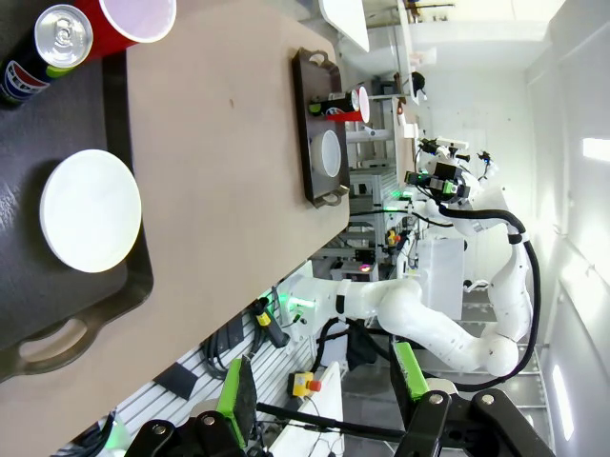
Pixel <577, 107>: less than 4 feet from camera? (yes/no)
no
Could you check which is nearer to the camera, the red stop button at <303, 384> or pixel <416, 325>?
Pixel <416, 325> is nearer.
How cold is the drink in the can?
Can't tell from a photo.
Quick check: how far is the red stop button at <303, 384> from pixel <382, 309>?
Somewhere around 1.3 feet.
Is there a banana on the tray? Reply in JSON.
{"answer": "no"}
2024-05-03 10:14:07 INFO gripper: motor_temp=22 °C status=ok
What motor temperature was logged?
22 °C
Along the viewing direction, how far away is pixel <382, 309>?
It's roughly 2.9 feet from the lens.
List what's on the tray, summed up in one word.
Tableware
